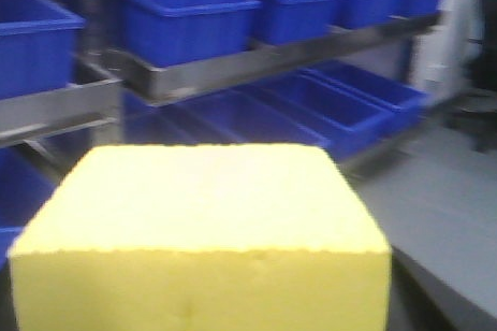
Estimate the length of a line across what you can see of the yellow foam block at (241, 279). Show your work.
Physical span ≈ 5.8 cm
Edges: (11, 279), (390, 279)
Span in pixels = 390 − 11 = 379 px
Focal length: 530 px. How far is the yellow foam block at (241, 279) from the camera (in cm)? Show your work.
Depth = focal length × physical span ÷ span in pixels = 530 × 5.8 ÷ 379 = 8.1 cm
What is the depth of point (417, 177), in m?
3.078
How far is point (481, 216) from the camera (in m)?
2.650
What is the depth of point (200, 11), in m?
1.365
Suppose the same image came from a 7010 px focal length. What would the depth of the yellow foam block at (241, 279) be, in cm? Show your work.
Depth = focal length × physical span ÷ span in pixels = 7010 × 5.8 ÷ 379 = 107.3 cm
